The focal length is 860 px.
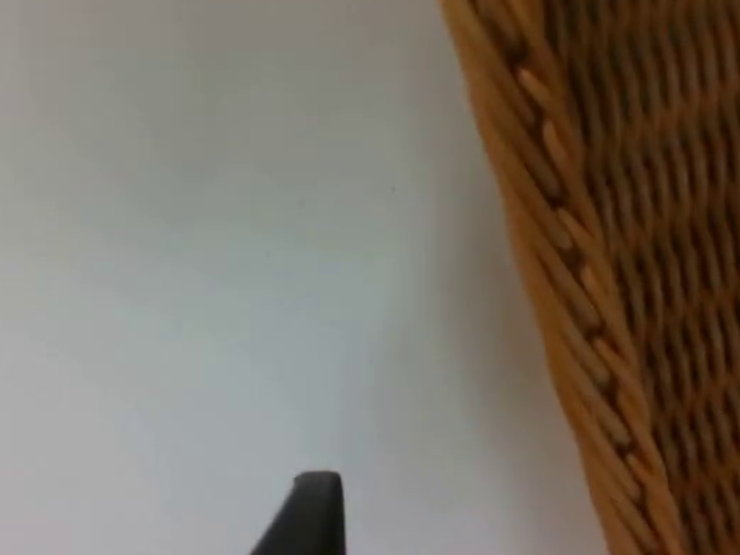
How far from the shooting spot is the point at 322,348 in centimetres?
21.7

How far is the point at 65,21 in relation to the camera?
19.2 centimetres

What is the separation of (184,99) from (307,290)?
0.054 metres

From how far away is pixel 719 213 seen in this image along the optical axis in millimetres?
226

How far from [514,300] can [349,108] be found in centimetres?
6.7

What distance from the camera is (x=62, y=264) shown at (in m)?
0.198

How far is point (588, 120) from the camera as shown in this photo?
0.692ft

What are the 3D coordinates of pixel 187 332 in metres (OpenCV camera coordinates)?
(-0.044, 0.013, 0.208)

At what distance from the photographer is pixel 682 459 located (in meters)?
0.237

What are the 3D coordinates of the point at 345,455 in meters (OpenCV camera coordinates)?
(-0.006, 0.046, 0.224)

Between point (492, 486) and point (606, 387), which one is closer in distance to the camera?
point (606, 387)

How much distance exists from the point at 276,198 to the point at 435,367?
0.200ft

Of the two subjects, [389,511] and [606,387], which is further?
[389,511]

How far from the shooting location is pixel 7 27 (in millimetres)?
189

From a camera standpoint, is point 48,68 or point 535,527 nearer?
point 48,68

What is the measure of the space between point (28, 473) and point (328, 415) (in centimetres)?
7.2

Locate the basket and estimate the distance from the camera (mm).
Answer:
[647,288], 224 mm

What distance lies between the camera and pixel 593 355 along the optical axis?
18.2 cm
